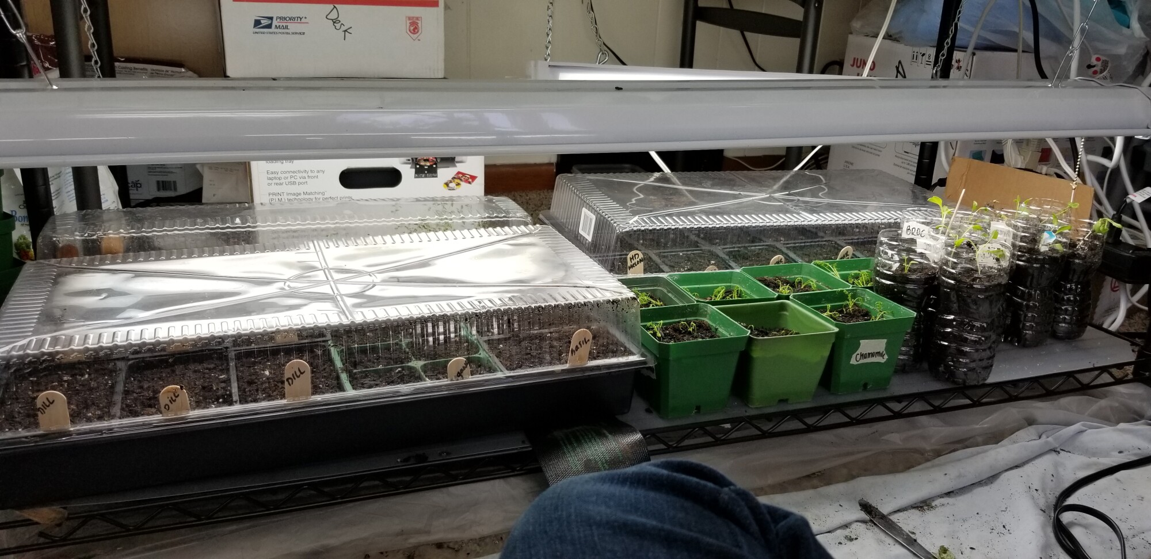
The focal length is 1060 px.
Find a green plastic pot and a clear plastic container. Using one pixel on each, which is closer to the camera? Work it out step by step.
Green plastic pot: at (861, 340), depth ≈ 102.9 cm
Clear plastic container: at (265, 224), depth ≈ 114.2 cm
Comparison: 102.9 < 114.2
Answer: green plastic pot
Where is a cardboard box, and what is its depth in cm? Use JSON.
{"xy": [364, 179], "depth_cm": 158.9}
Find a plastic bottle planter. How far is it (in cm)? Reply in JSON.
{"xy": [907, 288], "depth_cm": 108.9}
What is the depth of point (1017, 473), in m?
1.116
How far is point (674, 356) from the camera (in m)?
0.965
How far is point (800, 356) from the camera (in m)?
1.009
